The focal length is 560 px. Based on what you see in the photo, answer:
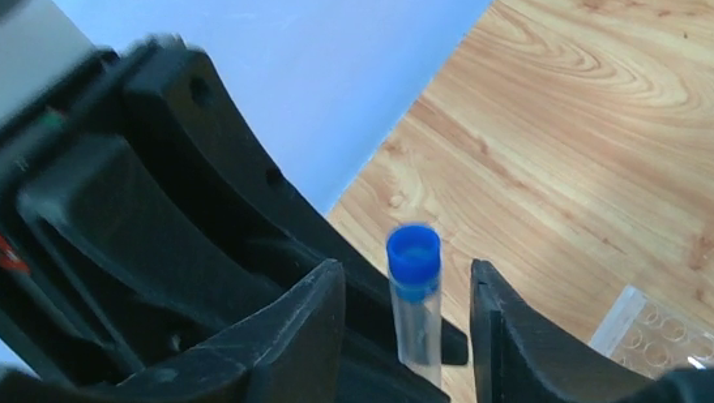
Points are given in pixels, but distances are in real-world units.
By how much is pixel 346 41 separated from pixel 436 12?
0.361 ft

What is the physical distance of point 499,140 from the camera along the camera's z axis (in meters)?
0.501

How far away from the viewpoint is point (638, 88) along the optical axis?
1.413 ft

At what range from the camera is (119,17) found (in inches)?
18.53

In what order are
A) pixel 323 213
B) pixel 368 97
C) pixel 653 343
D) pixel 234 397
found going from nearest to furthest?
1. pixel 234 397
2. pixel 653 343
3. pixel 368 97
4. pixel 323 213

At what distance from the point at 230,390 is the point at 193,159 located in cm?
8.5

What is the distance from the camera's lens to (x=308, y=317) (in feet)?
0.342

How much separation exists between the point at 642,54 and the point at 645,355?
0.247 metres

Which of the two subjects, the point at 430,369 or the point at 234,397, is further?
the point at 430,369

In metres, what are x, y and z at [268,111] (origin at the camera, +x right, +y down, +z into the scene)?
(-0.086, -0.090, 0.579)

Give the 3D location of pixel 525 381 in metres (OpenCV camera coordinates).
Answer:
(0.022, 0.024, 0.071)

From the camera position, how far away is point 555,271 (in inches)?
16.52

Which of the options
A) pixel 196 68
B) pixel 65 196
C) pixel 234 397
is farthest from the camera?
pixel 196 68

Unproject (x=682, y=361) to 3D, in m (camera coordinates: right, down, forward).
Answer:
(0.211, 0.104, 0.338)

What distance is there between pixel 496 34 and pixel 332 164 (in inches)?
9.12

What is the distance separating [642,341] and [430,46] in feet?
1.300

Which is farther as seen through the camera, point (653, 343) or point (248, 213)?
point (653, 343)

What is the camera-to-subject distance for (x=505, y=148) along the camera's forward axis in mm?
494

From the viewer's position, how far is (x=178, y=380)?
0.245 ft

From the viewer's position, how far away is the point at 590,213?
41.9 cm

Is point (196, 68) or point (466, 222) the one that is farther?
point (466, 222)

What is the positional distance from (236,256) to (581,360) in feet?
0.334

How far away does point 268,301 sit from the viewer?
14.7 cm
